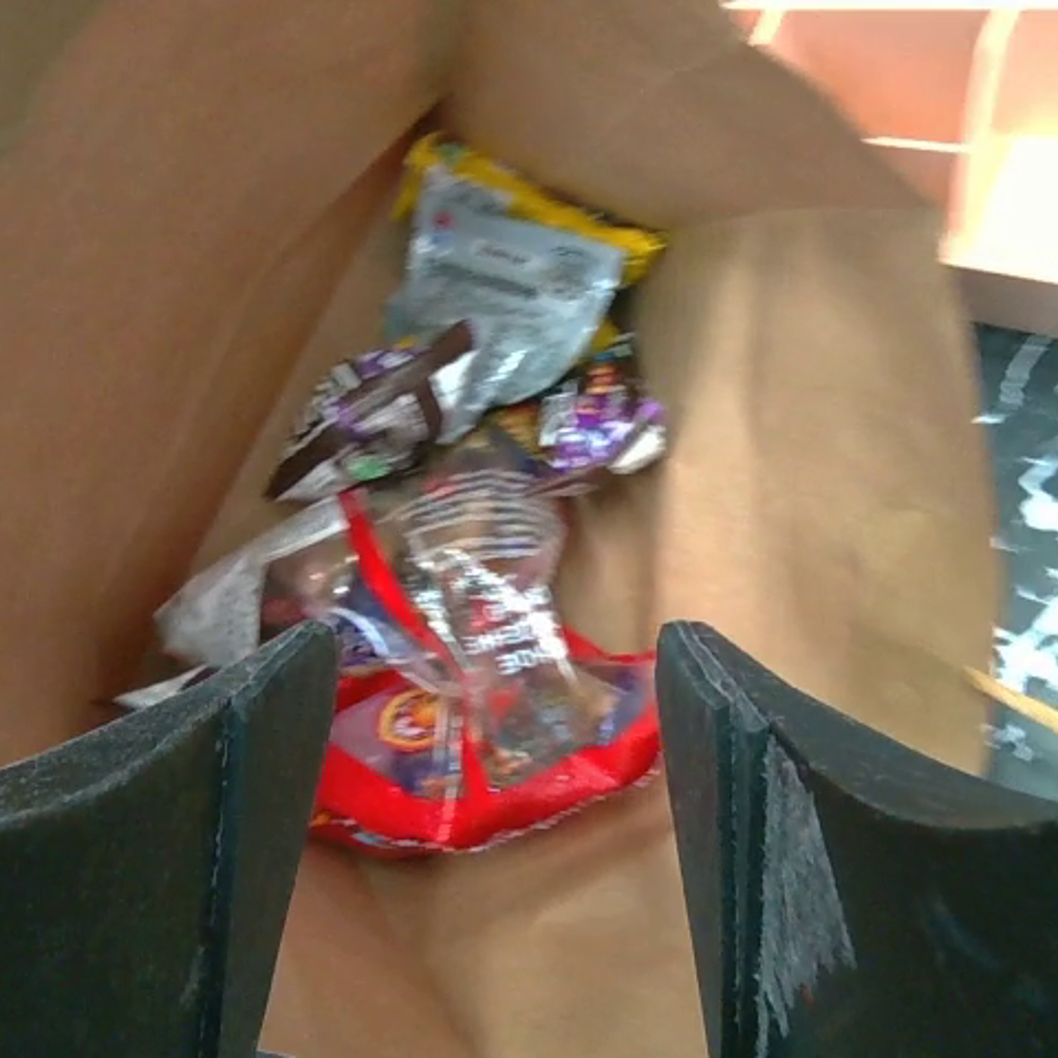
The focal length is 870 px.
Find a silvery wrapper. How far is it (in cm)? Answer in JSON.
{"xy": [534, 287], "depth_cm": 37.3}
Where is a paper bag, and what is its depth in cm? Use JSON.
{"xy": [117, 243], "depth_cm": 26.4}
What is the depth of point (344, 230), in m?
0.360
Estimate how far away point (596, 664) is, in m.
0.290
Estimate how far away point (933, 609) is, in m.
0.242
